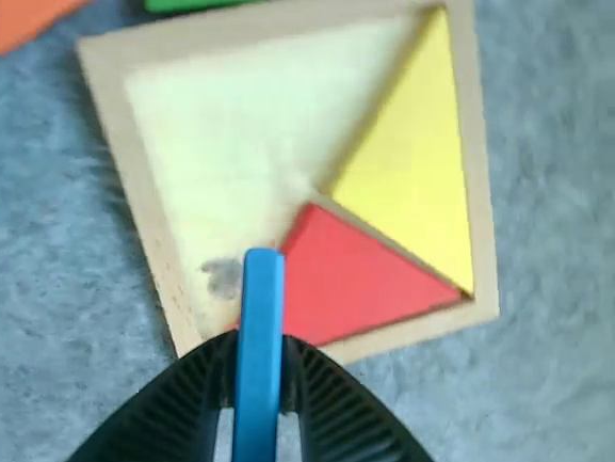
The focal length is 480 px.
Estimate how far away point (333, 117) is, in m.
0.16
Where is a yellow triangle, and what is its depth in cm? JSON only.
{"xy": [414, 181], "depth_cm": 16.9}
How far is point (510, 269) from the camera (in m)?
0.20
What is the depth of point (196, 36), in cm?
14.2
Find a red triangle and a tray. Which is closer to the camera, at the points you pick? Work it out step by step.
Red triangle: pixel (360, 282), depth ≈ 17.5 cm
Tray: pixel (110, 96), depth ≈ 14.1 cm
Compare the depths: 14.1 < 17.5
Closer: tray
